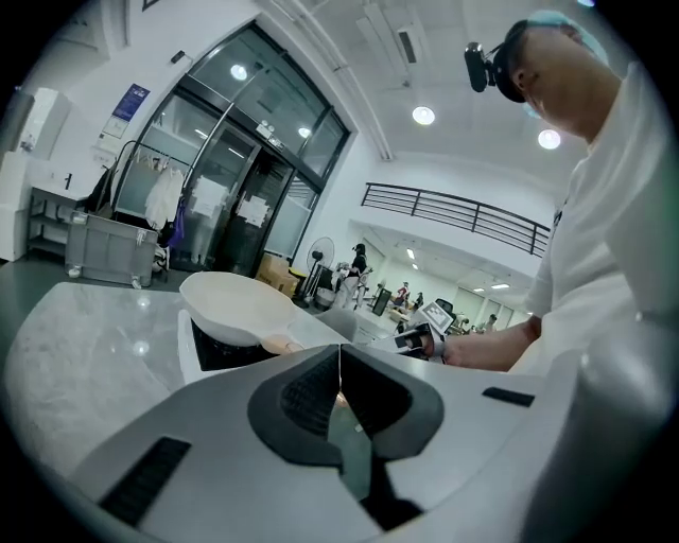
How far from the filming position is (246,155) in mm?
2128

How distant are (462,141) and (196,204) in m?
5.505

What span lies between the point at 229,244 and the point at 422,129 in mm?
4971

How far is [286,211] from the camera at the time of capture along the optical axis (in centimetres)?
321.7

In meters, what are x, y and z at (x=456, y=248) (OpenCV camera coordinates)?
(2.583, -0.440, 2.996)

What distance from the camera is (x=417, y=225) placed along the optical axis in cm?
351.1

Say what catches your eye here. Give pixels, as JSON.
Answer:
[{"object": "pan", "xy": [233, 307]}]

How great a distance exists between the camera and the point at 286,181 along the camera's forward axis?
9.540 ft

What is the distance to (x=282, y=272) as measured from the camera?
10.062 feet

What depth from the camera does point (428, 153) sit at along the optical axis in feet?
11.500

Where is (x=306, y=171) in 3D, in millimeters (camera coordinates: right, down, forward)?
(-674, -2102, 3099)

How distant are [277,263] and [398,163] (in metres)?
4.429

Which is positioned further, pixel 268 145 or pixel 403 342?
pixel 268 145

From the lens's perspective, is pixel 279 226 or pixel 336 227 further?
pixel 336 227

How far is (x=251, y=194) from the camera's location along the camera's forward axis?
2517 mm

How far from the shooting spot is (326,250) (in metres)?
3.172

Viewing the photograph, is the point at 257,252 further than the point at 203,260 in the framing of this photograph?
Yes

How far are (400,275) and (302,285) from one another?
13.476 feet
